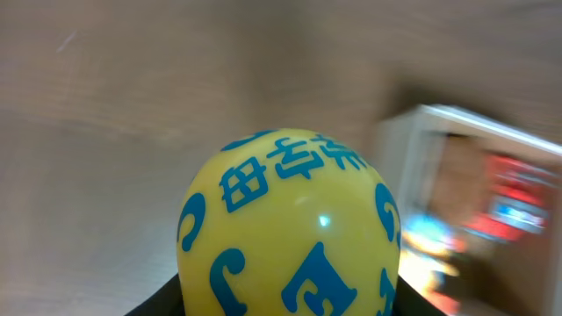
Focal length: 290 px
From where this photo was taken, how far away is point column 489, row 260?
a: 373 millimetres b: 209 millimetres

a: 373 millimetres

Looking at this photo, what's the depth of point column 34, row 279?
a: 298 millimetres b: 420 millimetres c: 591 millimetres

a: 298 millimetres

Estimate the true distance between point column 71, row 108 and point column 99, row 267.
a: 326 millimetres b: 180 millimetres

b: 180 millimetres

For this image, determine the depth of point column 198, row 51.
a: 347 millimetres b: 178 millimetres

a: 347 millimetres

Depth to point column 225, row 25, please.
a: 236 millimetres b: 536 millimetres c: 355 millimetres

c: 355 millimetres

